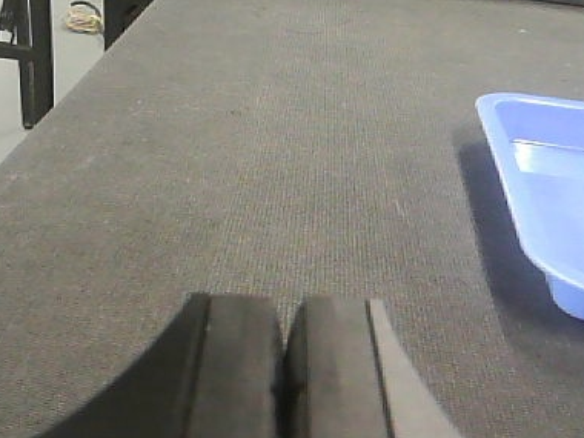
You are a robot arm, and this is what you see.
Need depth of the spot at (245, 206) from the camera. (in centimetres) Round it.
43 cm.

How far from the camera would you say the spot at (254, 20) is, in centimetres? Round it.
78 cm.

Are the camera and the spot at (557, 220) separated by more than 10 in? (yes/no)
Yes.

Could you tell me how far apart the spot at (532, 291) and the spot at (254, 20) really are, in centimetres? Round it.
51 cm.

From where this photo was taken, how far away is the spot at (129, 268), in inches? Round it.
14 in.

